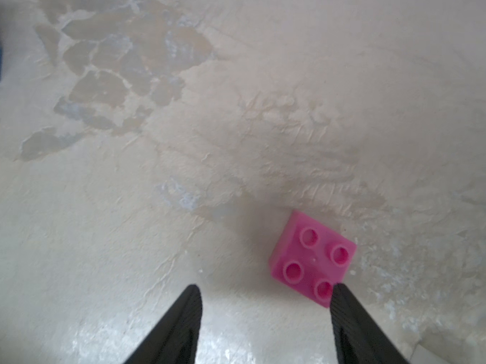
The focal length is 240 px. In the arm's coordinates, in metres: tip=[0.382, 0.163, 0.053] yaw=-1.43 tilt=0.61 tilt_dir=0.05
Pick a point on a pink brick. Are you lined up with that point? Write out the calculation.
Pink brick: at (311, 256)
Spot straight below the gripper: (263, 273)
Gap right in the picture ≈ 0.022 m
Gap up in the picture ≈ 0.013 m
Picture right, in the arm's axes = (cos(yaw), sin(yaw)) = (cos(-1.43), sin(-1.43)) = (0.140, -0.990)
Picture up, in the arm's axes = (-sin(yaw), cos(yaw)) = (0.990, 0.140)
Move = gap right × picture right + gap up × picture up = 0.022 × (0.140, -0.990) + 0.013 × (0.990, 0.140) = (0.016, -0.020) m
Target = tip + move = (0.382, 0.163) + (0.016, -0.020) = (0.398, 0.143) m
Length of the move = √(0.016² + (-0.020)²) = 0.026 m
Lined up (within 0.02 m)? 0.026 ≥ 0.02, so no
